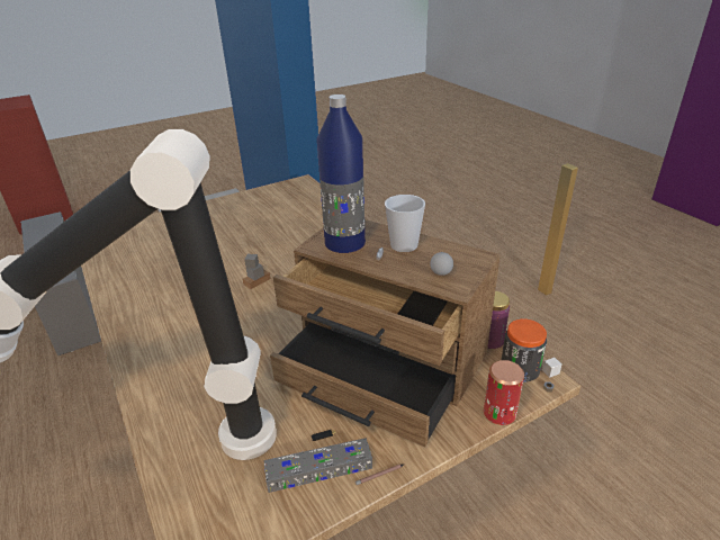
Judging from the image, how far is the jar at (525, 347) from the bottle at (341, 179)?
[A] 24.4 centimetres
[B] 51.3 centimetres

[B] 51.3 centimetres

What's the distance from my viewpoint to the surface at (183, 290)?
[A] 148.0 centimetres
[B] 28.5 centimetres
[C] 85.5 centimetres
[D] 49.4 centimetres

[A] 148.0 centimetres

Less than 200 centimetres between the lens and the can at (503, 392)?
[A] Yes
[B] No

[A] Yes

Distance, the cup at (404, 223) to the can at (503, 392)?
[A] 37.7 centimetres
[B] 73.3 centimetres

[A] 37.7 centimetres

How far into the scene is the cup at (404, 223), counting from the camera?
[A] 61.9 centimetres
[B] 105.4 centimetres

[B] 105.4 centimetres

Please determine how far apart the surface at (415, 397) and the surface at (316, 243) are.
[A] 18.4 centimetres
[B] 38.9 centimetres

[B] 38.9 centimetres

